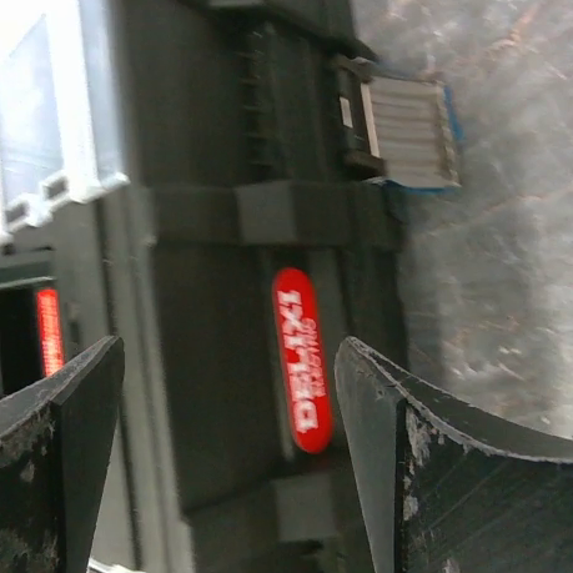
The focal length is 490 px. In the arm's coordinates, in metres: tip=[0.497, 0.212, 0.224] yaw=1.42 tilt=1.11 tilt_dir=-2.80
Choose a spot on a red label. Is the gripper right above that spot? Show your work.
Red label: at (296, 321)
Where the gripper would land: (461, 323)
Error right in the picture ≈ -0.021 m
Error up in the picture ≈ 0.006 m
Picture right, in the arm's axes = (cos(yaw), sin(yaw)) = (cos(1.42), sin(1.42)) = (0.150, 0.989)
Picture up, in the arm's axes = (-sin(yaw), cos(yaw)) = (-0.989, 0.150)
Move = error right · picture right + error up · picture up = -0.021 · (0.150, 0.989) + 0.006 · (-0.989, 0.150) = (-0.009, -0.020) m
Goal = tip + move = (0.497, 0.212) + (-0.009, -0.020) = (0.488, 0.192) m
Length of the move = √((-0.009)² + (-0.020)²) = 0.022 m
Lined up (within 0.02 m)? 0.022 ≥ 0.02, so no
